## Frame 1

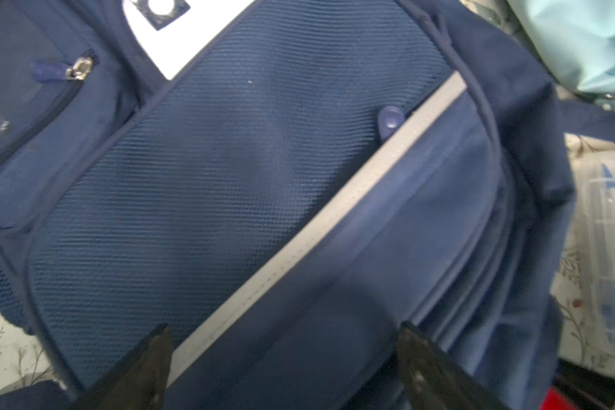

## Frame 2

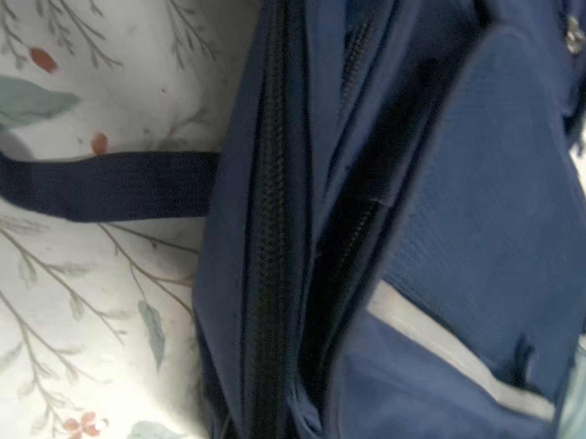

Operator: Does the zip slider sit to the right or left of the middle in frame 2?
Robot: Right.
